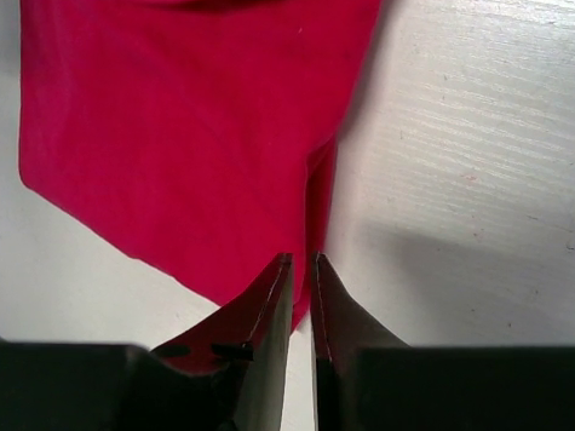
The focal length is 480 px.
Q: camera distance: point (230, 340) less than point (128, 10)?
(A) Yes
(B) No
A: (A) Yes
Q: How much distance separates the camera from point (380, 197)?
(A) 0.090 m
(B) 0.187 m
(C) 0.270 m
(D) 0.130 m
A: (B) 0.187 m
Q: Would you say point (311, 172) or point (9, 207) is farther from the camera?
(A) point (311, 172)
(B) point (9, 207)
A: (B) point (9, 207)
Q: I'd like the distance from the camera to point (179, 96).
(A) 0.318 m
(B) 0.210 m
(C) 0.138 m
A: (B) 0.210 m
